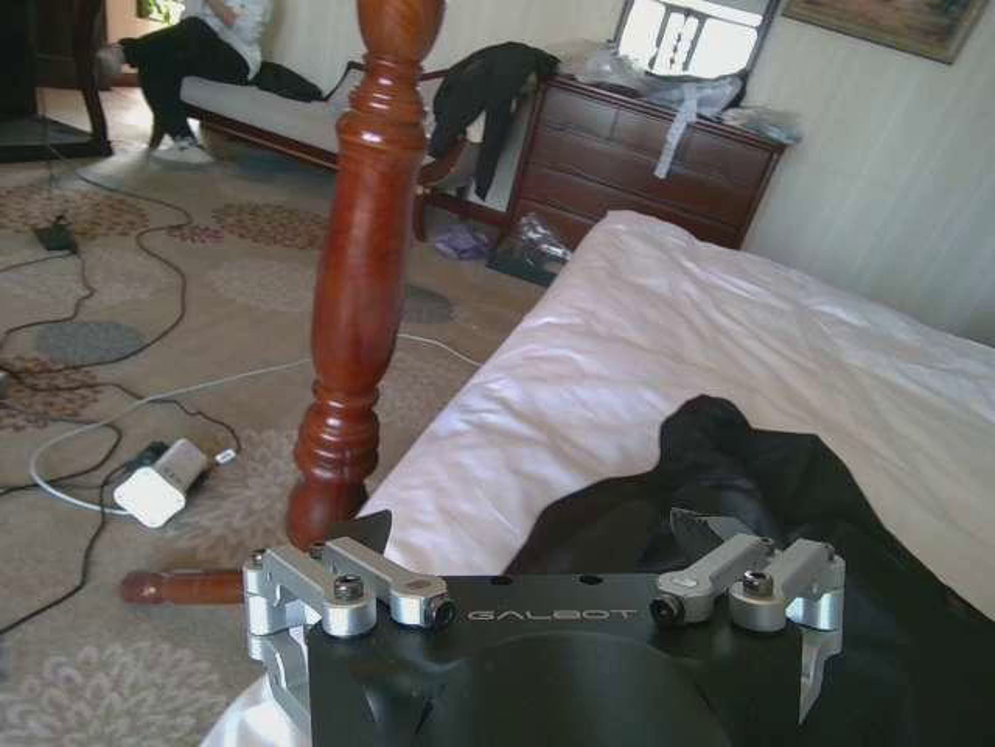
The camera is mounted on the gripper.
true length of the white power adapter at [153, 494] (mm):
169
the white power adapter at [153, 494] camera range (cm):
111
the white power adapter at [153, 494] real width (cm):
9
